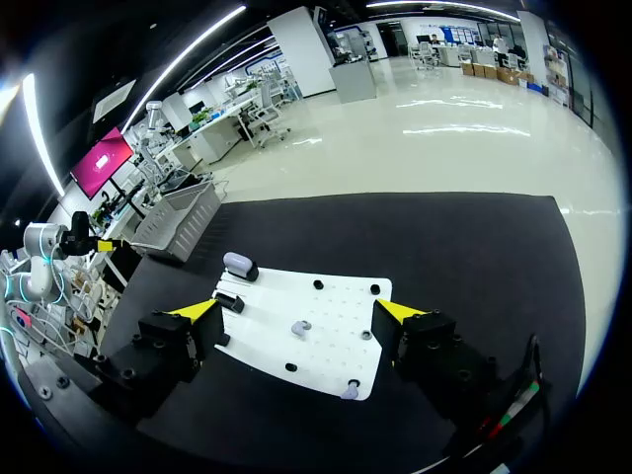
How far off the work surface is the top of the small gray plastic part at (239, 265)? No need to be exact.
6 centimetres.

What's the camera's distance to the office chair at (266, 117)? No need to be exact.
283 centimetres.

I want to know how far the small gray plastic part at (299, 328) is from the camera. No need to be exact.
25 centimetres.

